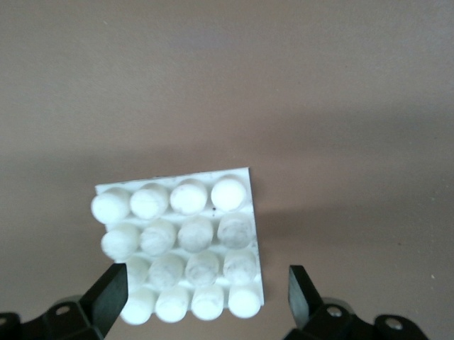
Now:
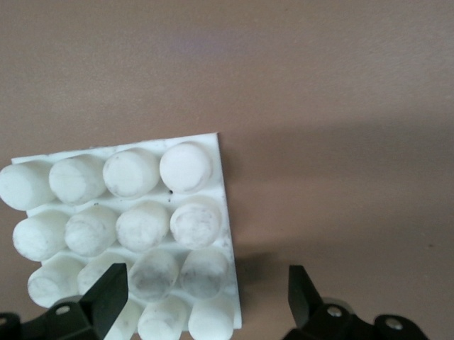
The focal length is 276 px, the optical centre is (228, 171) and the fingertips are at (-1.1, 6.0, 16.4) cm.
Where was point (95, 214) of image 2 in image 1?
[162, 227]
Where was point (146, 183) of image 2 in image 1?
[201, 205]
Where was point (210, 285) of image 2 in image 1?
[245, 274]
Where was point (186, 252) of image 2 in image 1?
[228, 252]
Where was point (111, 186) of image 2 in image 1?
[177, 208]
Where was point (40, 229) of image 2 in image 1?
[123, 238]
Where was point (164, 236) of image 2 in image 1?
[212, 241]
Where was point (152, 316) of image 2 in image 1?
[203, 297]
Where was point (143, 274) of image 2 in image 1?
[198, 268]
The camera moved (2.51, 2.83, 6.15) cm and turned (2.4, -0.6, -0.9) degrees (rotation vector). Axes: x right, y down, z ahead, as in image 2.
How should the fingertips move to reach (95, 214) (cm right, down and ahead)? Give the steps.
Same point in image 1: (162, 227)
Lens distortion: small
With the camera's turn undone = (162, 227) rotated by (-2.4, 0.6, 0.9) degrees = (163, 238)
Disparity in x = 163 - 95 = 68 px
Pixels from centre = 163 - 228 = -65 px
Depth = (focal length * move right - pixels from centre * move ahead) / disparity = (276 * 2.51 - (-65) * 6.15) / 68 = (692.76 - (-399.75)) / 68 = 1092.51 / 68 = 16.1 cm
Right of the camera = (x - centre x) * depth / focal length = (95 - 228) * 16.1 / 276 = -7.8 cm
Down from the camera = (y - centre y) * depth / focal length = (214 - 171) * 16.1 / 276 = 2.5 cm
Offset = (right, down, depth) - fingertips = (-7.8, 2.5, 16.1) - (-1.1, 6.0, 16.4) = (-6.7, -3.5, -0.3) cm
Between the fingers? no
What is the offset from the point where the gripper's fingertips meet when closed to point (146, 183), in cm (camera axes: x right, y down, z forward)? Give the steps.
Same point in image 1: (201, 205)
Lens distortion: small
With the camera's turn undone = (201, 205) rotated by (-2.4, 0.6, 0.9) degrees = (203, 216)
Disparity in x = 203 - 146 = 57 px
Pixels from centre = 203 - 228 = -25 px
Depth = (focal length * move right - pixels from centre * move ahead) / disparity = (276 * 2.51 - (-25) * 6.15) / 57 = (692.76 - (-153.75)) / 57 = 846.51 / 57 = 14.9 cm
Right of the camera = (x - centre x) * depth / focal length = (146 - 228) * 14.9 / 276 = -4.4 cm
Down from the camera = (y - centre y) * depth / focal length = (183 - 171) * 14.9 / 276 = 0.6 cm
Offset = (right, down, depth) - fingertips = (-4.4, 0.6, 14.9) - (-1.1, 6.0, 16.4) = (-3.3, -5.4, -1.5) cm
Between the fingers? no
